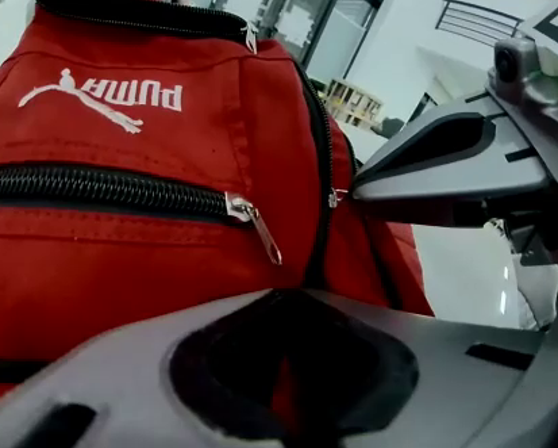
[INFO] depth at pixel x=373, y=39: 2409mm
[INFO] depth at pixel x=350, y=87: 1946mm
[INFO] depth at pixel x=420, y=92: 3633mm
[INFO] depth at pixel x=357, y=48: 2710mm
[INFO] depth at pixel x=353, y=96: 1968mm
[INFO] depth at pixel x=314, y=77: 2967mm
